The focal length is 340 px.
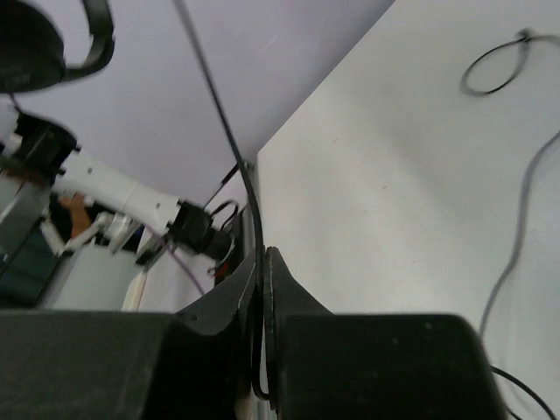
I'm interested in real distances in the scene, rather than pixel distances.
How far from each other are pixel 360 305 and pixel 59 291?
8.572 feet

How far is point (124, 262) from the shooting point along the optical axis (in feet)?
9.375

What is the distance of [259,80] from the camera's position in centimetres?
81.5

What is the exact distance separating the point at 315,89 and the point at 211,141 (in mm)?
297

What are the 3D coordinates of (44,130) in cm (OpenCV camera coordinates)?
(-36.7, -13.1, 52.6)

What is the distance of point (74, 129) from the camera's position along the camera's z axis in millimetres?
839

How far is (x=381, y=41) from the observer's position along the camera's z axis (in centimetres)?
66.7

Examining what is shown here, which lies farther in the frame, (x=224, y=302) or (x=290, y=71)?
(x=290, y=71)

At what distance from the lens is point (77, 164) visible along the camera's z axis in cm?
54.8

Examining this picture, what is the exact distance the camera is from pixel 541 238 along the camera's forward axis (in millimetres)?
275

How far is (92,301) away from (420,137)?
2.663 m

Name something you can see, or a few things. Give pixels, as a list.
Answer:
- cord (230, 131)

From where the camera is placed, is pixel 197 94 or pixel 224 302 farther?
pixel 197 94

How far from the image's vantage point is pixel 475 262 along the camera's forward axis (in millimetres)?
307

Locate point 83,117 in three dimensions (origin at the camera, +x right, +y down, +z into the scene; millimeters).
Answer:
(-479, -238, 827)

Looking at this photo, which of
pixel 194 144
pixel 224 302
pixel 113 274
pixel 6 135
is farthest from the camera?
pixel 113 274

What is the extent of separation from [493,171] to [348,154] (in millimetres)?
249

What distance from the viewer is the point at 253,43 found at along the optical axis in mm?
764
